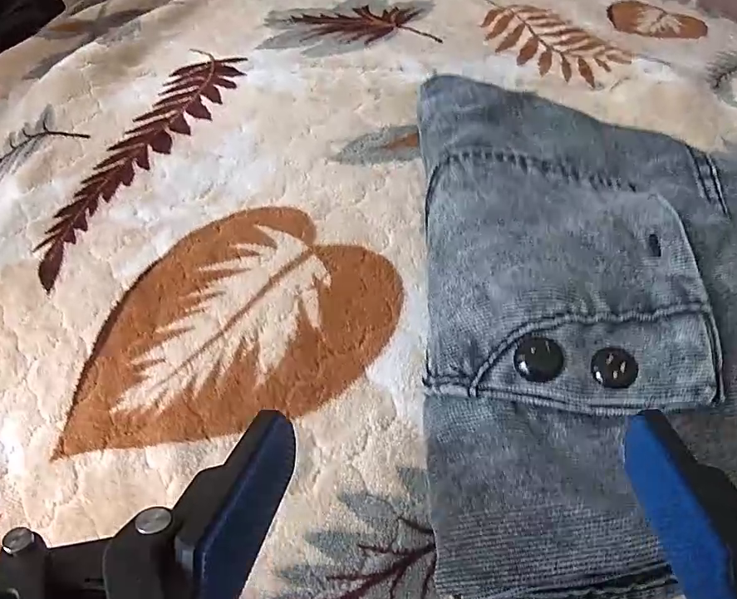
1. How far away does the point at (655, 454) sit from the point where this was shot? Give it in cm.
8.7 centimeters
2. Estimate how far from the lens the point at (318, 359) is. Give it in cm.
19.5 centimeters
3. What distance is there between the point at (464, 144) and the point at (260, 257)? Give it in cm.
10.3 centimeters
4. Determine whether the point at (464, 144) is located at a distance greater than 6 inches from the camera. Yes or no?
yes
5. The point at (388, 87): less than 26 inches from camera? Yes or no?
yes
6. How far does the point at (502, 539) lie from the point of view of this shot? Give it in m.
0.121 meters
